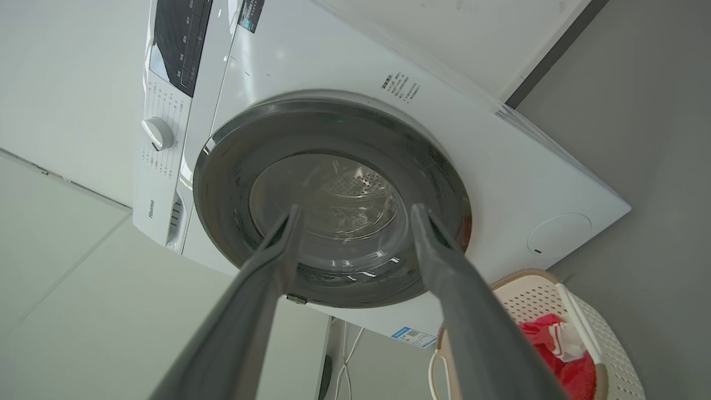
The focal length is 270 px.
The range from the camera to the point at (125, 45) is 34.0 inches.
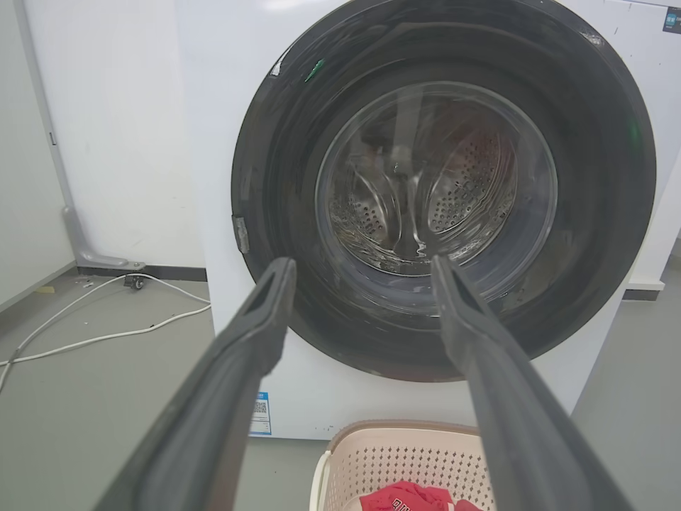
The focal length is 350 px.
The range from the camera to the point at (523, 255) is 18.3 inches.
